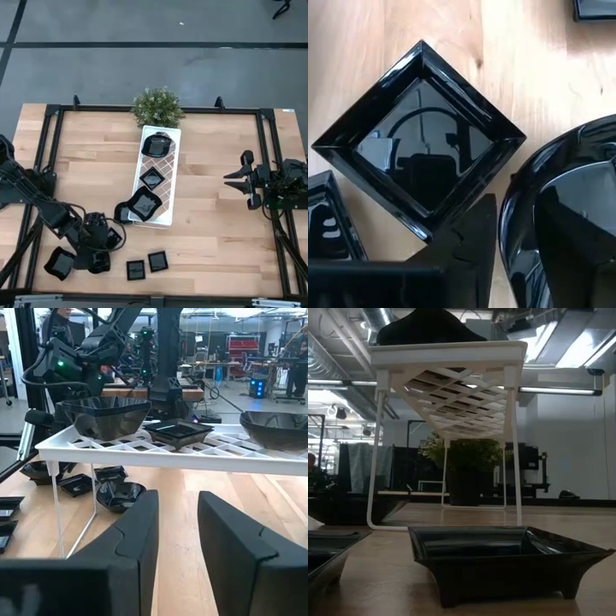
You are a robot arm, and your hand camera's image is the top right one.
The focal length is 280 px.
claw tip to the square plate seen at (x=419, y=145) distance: 0.047 metres
